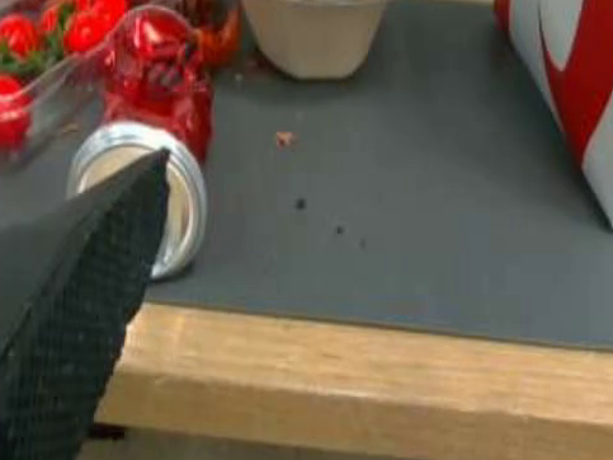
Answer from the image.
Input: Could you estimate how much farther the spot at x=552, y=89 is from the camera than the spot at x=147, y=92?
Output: 5.9 cm.
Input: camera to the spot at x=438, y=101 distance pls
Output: 40.9 cm.
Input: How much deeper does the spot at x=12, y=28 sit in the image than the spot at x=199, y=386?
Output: 17.4 cm.
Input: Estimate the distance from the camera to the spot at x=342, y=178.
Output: 33.5 cm.
